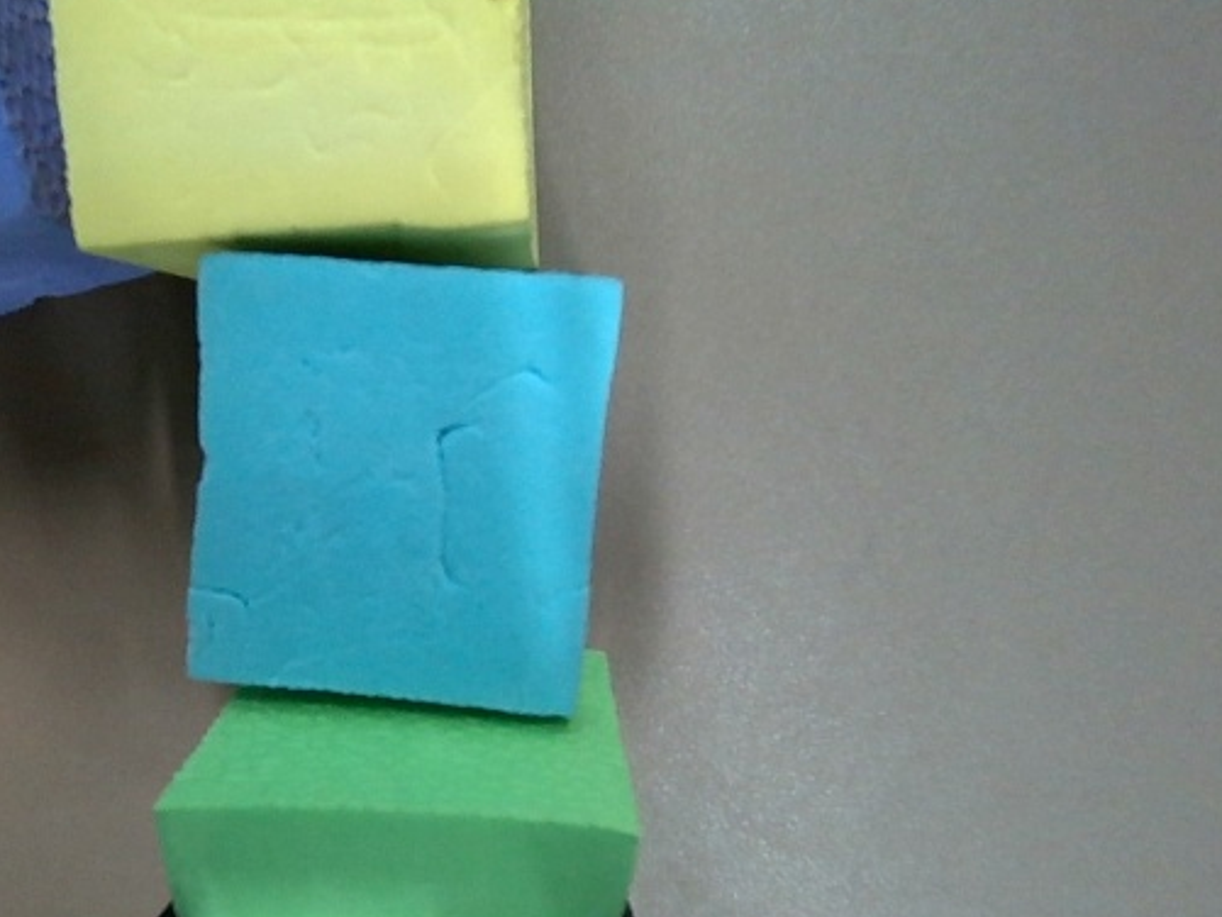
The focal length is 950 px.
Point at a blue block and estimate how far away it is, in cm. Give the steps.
Position in the image: (401, 425)
Opposite edges: (379, 695), (412, 267)
Apparent size = sqrt((412 - 379)^2 + (695 - 267)^2) = 429 px
Real size ≈ 6.0 cm
Depth = focal length * real size / apparent size = 950 * 6.0 / 429 = 13.3 cm
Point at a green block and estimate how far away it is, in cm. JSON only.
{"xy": [401, 876], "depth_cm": 12.2}
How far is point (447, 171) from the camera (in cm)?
12.3
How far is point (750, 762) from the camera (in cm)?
19.4
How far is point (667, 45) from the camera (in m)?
0.170
